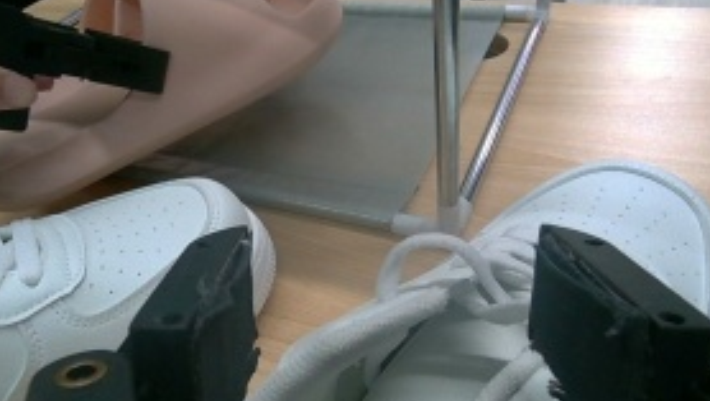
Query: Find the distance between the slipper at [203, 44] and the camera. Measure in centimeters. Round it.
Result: 32 centimeters.
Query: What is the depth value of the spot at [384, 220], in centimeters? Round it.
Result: The spot at [384, 220] sits about 29 centimeters away.
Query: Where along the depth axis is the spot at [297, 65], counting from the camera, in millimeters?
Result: That's 351 millimeters.
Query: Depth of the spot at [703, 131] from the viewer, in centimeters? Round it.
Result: Somewhere near 33 centimeters.
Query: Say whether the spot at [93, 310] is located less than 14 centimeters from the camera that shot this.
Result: no
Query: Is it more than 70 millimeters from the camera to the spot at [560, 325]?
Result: yes
